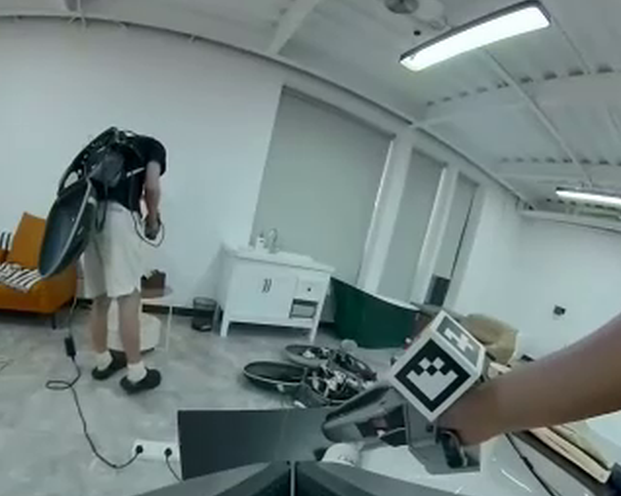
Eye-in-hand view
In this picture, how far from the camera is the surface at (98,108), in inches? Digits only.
91.5
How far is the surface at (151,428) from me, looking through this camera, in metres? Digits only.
1.120
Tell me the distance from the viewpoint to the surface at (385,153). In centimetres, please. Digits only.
385.0
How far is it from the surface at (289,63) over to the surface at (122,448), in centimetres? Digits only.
337.7
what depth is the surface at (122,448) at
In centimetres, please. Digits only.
93.9
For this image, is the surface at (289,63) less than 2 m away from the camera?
no
